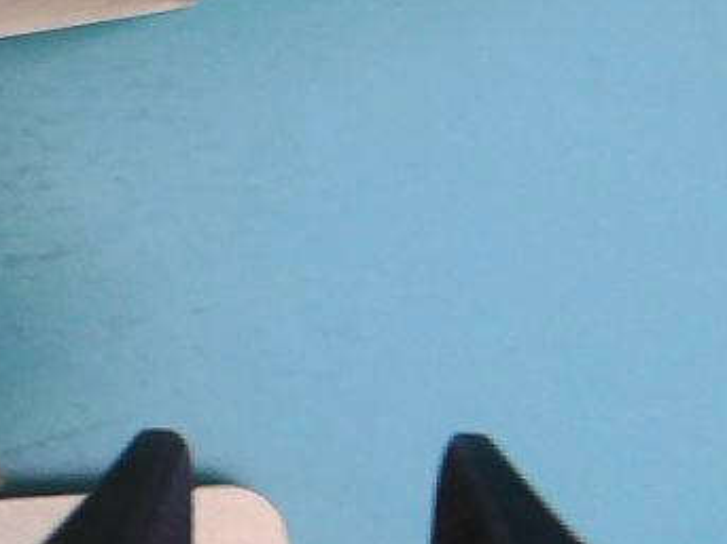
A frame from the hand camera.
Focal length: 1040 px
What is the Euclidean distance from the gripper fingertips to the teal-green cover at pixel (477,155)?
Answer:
193 millimeters
